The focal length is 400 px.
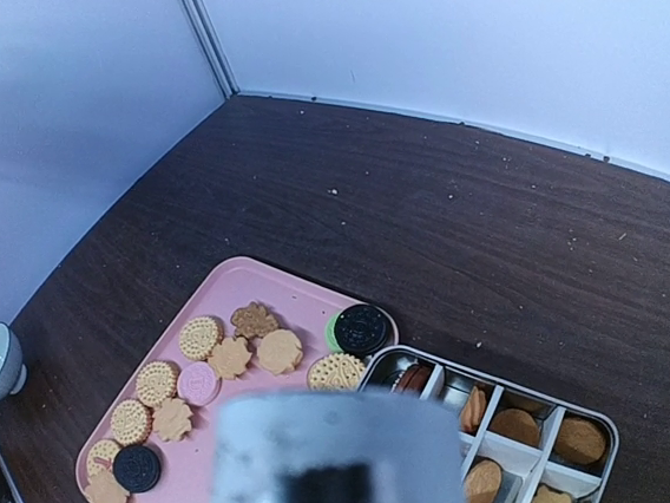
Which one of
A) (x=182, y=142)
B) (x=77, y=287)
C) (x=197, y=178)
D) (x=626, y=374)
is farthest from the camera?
(x=182, y=142)

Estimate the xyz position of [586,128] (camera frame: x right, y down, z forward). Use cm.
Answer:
(31.8, -15.5, 42.1)

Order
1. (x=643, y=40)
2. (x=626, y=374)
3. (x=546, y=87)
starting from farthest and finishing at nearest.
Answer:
1. (x=546, y=87)
2. (x=643, y=40)
3. (x=626, y=374)

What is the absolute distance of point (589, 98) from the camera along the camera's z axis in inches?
15.37

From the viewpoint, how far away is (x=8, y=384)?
0.359 metres

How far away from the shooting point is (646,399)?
0.240 meters

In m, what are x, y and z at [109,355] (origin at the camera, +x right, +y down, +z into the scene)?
(-0.260, 0.120, 0.400)

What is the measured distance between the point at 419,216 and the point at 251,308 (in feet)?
0.650

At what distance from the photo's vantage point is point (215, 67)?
2.370 feet

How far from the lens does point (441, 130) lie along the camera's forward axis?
0.508 meters

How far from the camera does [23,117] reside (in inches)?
18.03

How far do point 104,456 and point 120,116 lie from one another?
54.2 centimetres

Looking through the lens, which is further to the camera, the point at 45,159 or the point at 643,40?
the point at 45,159

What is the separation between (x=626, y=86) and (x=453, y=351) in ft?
1.181

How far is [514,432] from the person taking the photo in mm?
241

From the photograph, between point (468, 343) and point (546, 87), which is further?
point (546, 87)

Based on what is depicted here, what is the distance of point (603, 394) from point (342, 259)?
27.9cm

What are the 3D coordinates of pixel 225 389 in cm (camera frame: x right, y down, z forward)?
(-9.9, 12.5, 34.2)

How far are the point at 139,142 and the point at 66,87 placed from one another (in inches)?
6.94

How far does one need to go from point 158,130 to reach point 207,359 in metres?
0.497

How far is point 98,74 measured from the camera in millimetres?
540

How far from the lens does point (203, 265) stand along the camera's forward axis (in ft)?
1.489

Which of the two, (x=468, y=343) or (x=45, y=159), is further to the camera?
(x=45, y=159)
